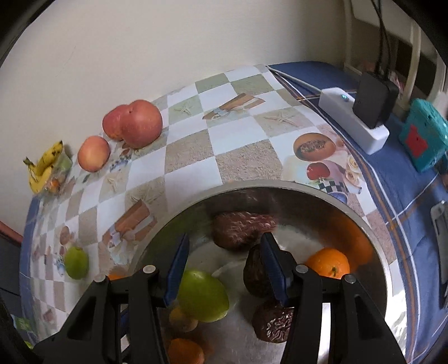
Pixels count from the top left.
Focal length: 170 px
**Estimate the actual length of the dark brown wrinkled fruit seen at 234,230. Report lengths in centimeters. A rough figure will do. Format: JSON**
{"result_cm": 5}

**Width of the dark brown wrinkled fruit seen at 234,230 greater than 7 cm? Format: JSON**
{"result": false}

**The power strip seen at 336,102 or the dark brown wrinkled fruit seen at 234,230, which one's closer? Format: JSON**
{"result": "dark brown wrinkled fruit"}

